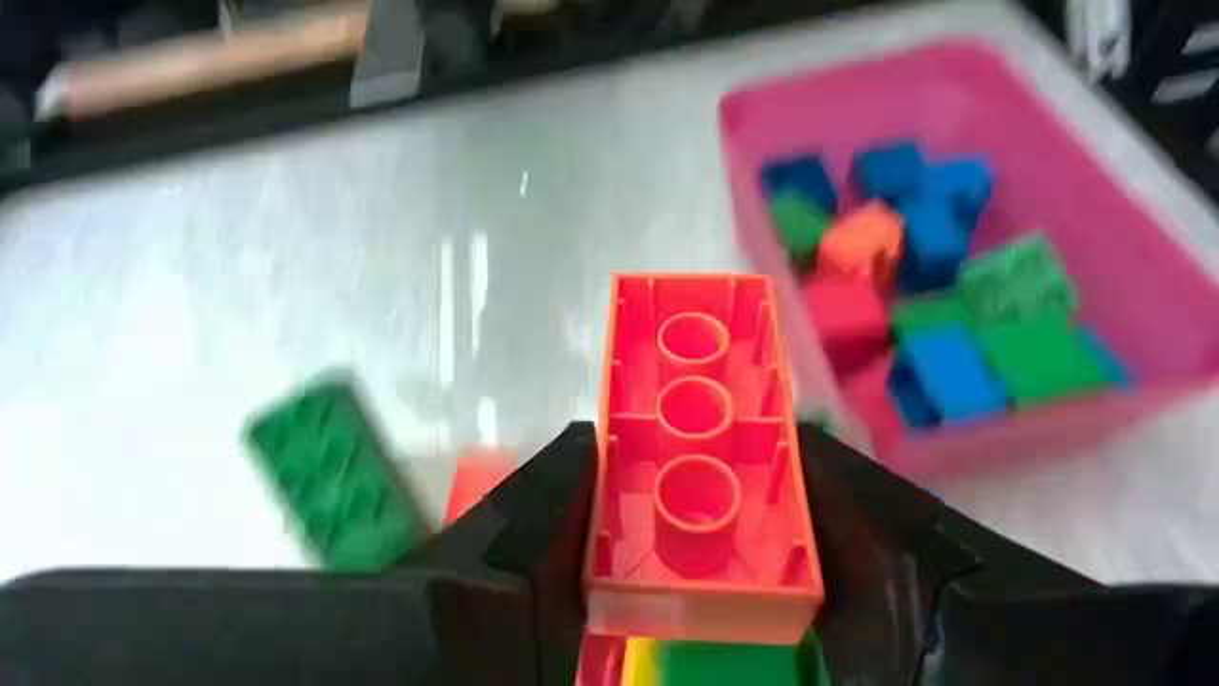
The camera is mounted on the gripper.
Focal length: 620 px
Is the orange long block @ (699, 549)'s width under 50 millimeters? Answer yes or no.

yes

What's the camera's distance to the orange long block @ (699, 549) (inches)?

3.5

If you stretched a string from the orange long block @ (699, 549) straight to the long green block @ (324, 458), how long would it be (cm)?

13.5

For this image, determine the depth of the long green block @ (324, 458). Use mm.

182

